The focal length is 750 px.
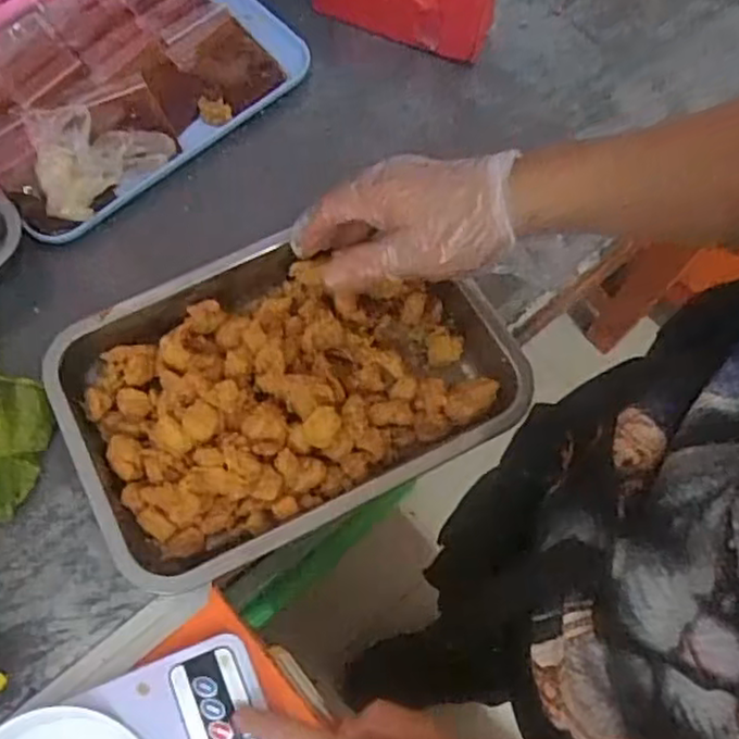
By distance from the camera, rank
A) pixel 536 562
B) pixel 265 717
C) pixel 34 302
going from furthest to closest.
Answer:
pixel 536 562 > pixel 34 302 > pixel 265 717

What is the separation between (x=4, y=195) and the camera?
575 millimetres

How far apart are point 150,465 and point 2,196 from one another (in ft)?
0.844

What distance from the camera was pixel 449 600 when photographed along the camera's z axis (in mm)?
1417

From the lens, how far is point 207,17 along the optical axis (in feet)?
2.248

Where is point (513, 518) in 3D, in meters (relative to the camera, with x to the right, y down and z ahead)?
(0.254, 0.273, 1.391)

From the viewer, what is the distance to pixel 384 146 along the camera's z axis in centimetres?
68.5

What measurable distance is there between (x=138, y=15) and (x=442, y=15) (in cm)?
27.2

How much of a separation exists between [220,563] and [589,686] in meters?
0.229

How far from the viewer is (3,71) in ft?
2.049

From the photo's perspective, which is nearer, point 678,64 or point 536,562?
point 678,64

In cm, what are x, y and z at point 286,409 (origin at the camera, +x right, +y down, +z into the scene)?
(-6.1, 2.9, 53.1)

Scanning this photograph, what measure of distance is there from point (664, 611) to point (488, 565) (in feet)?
3.674

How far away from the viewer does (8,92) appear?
622 millimetres

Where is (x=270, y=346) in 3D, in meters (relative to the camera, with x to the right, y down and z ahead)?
(-0.072, -0.016, 0.525)

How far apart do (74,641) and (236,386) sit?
20.7cm

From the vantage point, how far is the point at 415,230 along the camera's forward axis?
1.529 ft

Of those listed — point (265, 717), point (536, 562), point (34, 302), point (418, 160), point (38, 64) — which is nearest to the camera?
point (265, 717)

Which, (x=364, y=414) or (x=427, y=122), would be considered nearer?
(x=364, y=414)

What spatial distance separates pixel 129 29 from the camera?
664 mm

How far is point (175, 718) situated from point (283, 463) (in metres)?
0.175

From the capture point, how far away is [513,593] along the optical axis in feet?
4.656

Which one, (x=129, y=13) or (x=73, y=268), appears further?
(x=129, y=13)
